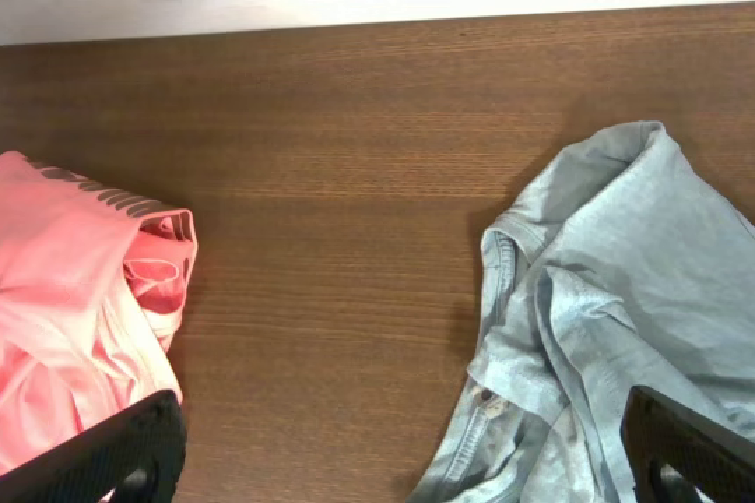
Operator: Compared with the spot now at the image centre, does the salmon-pink cloth garment at column 77, row 250 slip out of the picture later or earlier when the camera turns left?
Robot: later
Operator: Would turning the camera right swing it away from or toward the salmon-pink cloth garment at column 77, row 250?
Robot: away from
